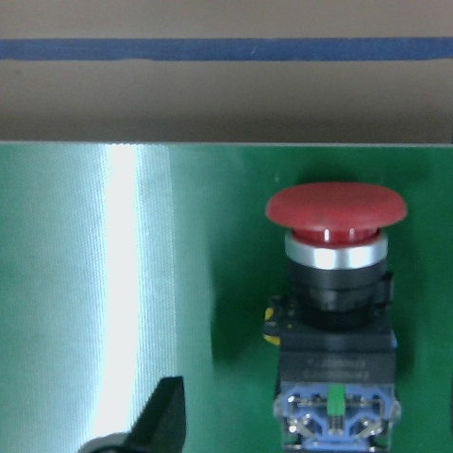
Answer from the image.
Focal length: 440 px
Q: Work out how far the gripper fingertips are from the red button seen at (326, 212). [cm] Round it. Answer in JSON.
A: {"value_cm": 7}
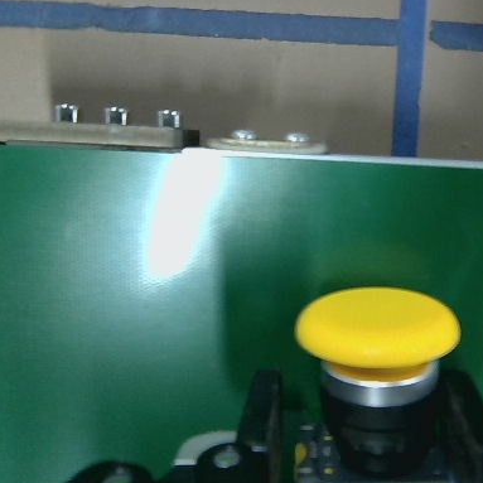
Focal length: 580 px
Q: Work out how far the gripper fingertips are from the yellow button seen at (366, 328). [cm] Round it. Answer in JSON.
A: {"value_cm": 3}
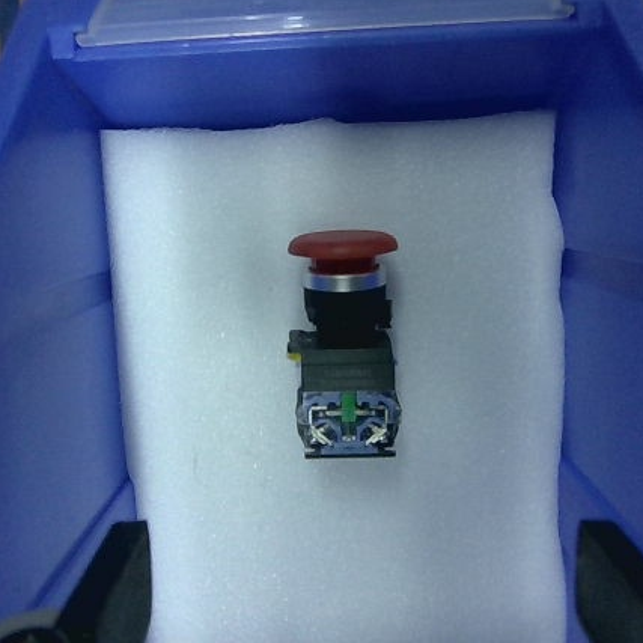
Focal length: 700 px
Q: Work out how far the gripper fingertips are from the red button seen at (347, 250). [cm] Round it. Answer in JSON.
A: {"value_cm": 10}
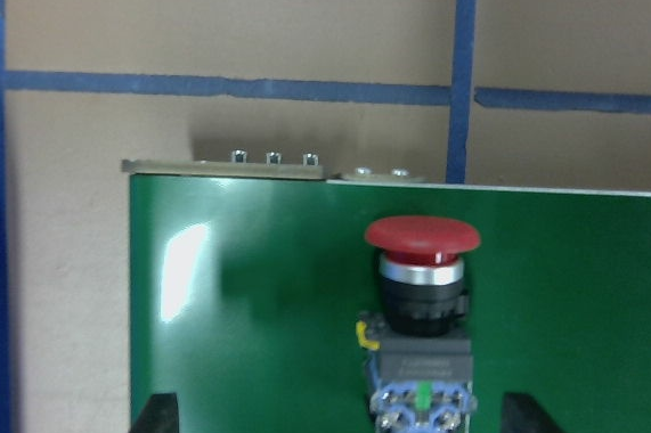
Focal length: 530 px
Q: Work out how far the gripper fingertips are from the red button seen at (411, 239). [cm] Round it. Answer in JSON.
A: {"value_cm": 7}
